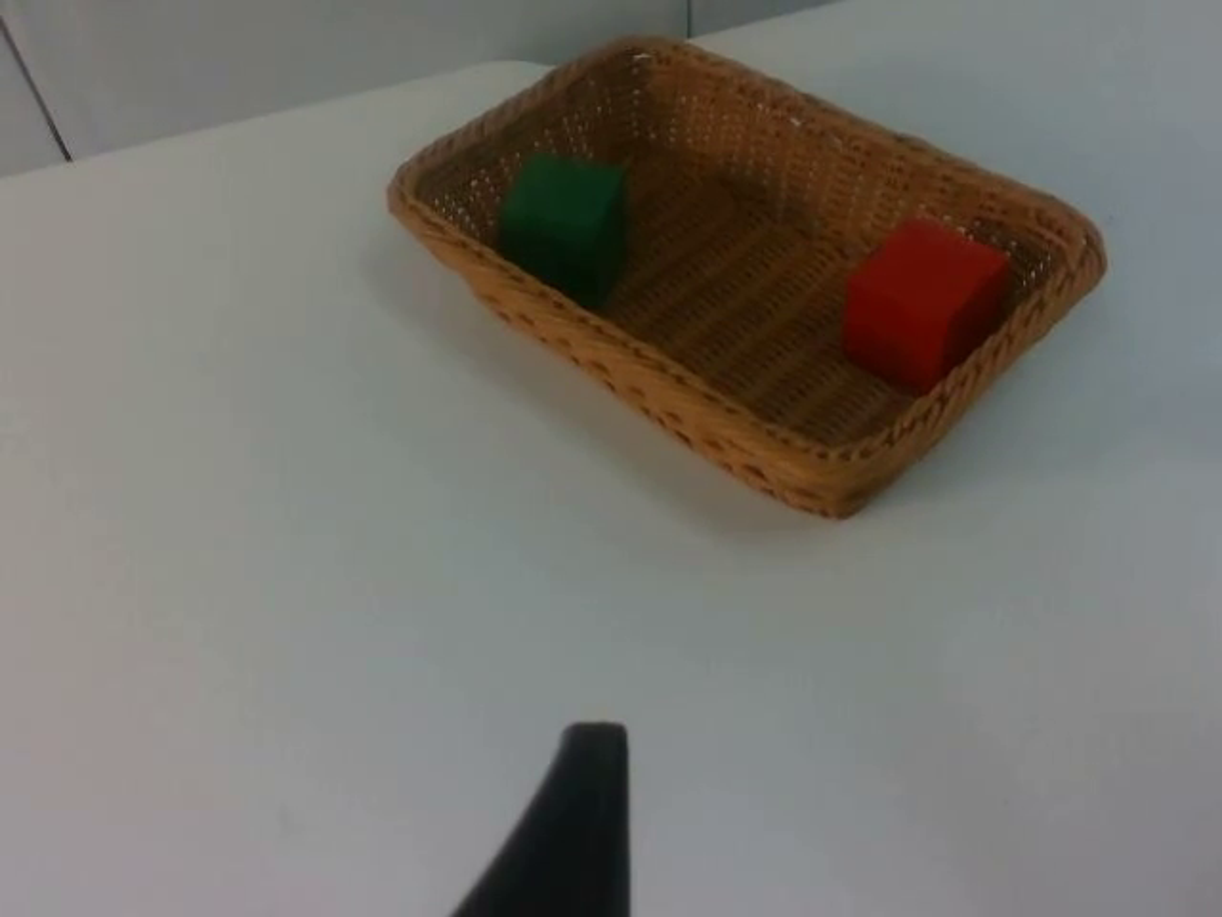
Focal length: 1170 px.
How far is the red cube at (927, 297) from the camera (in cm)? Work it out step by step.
True span ≈ 7.0 cm
Opposite edges: (863, 365), (979, 243)
Span in the image = √((979 − 863)² + (365 − 243)²) = 168 px
Depth = focal length × true span / span in the image = 1170 × 7.0 / 168 = 48.8 cm
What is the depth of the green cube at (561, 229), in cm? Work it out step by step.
True span ≈ 6.3 cm
Opposite edges: (501, 219), (625, 241)
Span in the image = √((625 − 501)² + (241 − 219)²) = 126 px
Depth = focal length × true span / span in the image = 1170 × 6.3 / 126 = 58.5 cm
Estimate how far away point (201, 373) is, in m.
0.573
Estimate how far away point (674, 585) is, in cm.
47.8
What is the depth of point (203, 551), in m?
0.502
